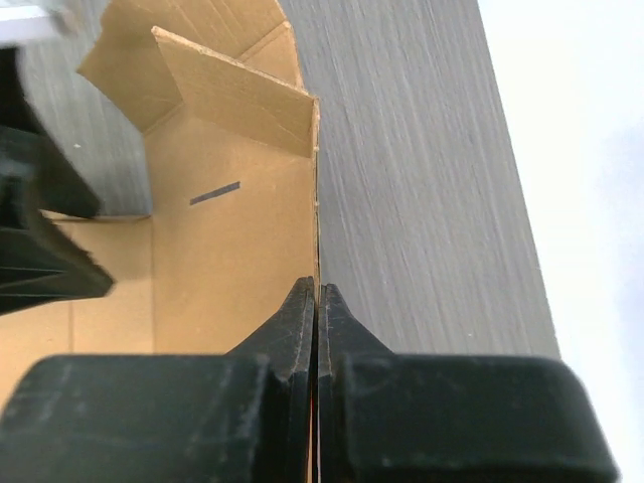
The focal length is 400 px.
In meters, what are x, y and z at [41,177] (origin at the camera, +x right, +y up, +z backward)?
(-0.166, 0.037, -0.230)

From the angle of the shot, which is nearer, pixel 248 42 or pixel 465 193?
pixel 248 42

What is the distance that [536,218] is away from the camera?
428 millimetres

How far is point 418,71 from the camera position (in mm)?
398

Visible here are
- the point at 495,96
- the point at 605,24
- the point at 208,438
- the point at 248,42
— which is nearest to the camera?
the point at 208,438

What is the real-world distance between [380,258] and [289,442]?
0.312m

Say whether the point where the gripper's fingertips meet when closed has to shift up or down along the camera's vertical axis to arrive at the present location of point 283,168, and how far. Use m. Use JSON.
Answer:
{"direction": "up", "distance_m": 0.056}

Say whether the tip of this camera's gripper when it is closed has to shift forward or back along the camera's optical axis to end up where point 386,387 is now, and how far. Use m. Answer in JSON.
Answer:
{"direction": "back", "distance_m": 0.117}

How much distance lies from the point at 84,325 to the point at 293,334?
0.876 ft

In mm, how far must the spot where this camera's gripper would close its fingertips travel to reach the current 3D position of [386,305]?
231

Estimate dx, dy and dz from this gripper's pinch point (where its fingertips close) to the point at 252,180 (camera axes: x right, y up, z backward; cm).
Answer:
(-3.8, 5.3, -7.8)

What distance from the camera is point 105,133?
0.309 metres

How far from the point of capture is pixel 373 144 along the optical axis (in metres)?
0.377

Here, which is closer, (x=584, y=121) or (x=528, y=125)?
(x=584, y=121)

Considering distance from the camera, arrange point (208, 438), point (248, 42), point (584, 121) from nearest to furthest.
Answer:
point (208, 438)
point (248, 42)
point (584, 121)

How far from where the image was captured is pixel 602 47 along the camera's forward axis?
353mm

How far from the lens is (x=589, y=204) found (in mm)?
395

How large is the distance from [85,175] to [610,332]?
512mm

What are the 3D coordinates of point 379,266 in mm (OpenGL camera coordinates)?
(53, -23, -369)

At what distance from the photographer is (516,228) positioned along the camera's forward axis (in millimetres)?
418

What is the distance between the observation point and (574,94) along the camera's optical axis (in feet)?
1.264

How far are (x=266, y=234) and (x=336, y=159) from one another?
169 millimetres

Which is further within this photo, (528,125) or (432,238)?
(528,125)

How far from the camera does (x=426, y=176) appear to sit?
391 millimetres

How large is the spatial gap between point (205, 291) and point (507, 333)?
0.310m

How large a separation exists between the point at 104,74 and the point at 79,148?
8.0 centimetres

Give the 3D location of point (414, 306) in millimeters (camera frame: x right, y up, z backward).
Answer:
(86, -62, -376)
